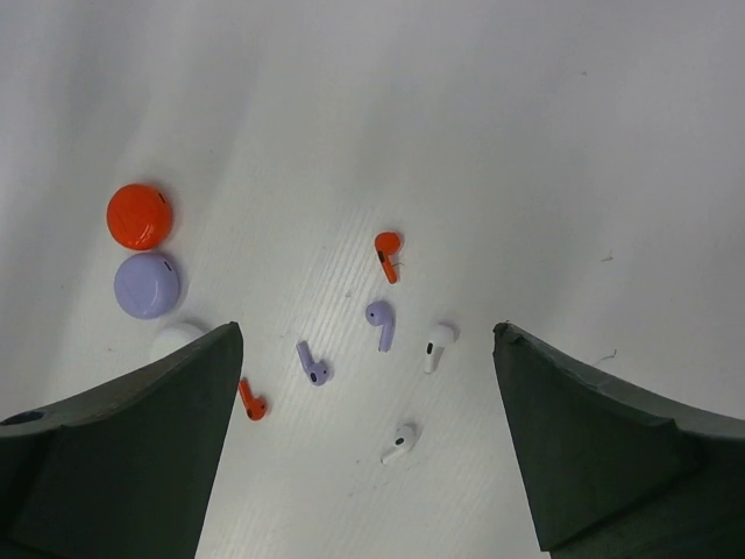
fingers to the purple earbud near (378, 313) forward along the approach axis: 0.084 meters
